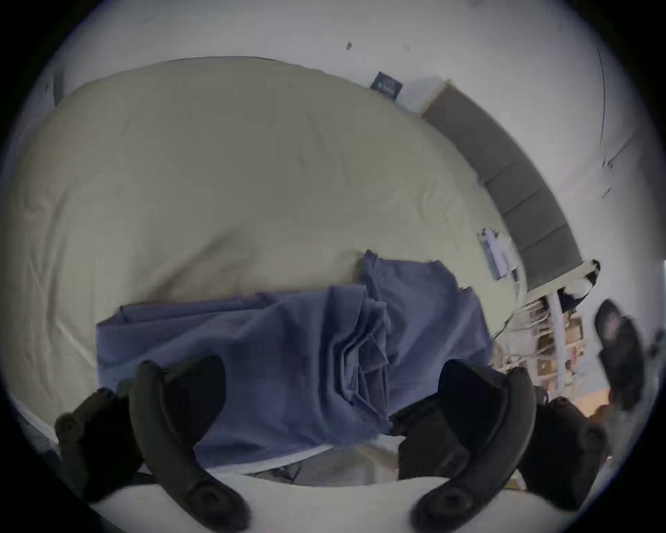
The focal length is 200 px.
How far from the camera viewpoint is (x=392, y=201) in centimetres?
30.1

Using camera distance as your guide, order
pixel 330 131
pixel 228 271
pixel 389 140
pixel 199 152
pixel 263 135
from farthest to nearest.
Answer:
pixel 389 140 → pixel 330 131 → pixel 263 135 → pixel 199 152 → pixel 228 271

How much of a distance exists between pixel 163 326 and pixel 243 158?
0.20 meters

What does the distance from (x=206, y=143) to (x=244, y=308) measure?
221 millimetres

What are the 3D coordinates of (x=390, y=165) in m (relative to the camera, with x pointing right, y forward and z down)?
(0.114, 0.352, -0.205)

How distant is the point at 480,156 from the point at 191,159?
1022mm

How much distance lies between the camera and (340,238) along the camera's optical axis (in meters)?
0.22

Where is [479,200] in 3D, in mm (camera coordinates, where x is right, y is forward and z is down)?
(526, 556, -240)

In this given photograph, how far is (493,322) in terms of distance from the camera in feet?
1.13

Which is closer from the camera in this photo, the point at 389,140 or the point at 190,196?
the point at 190,196

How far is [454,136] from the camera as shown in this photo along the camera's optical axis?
2.378 ft

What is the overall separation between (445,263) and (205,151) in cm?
40.2

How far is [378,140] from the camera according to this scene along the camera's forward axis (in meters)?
0.39

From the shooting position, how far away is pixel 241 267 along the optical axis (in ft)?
0.53

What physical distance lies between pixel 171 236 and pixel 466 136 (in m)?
1.13

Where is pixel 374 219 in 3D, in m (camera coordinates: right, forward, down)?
(0.057, 0.262, -0.066)

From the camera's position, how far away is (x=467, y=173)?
0.61m

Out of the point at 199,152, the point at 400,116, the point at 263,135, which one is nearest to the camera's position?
the point at 199,152

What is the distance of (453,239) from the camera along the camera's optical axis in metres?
0.36

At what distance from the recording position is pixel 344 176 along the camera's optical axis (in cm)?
27.1

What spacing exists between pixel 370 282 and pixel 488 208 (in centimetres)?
69.1

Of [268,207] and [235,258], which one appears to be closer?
[235,258]

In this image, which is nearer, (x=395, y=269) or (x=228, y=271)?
(x=228, y=271)
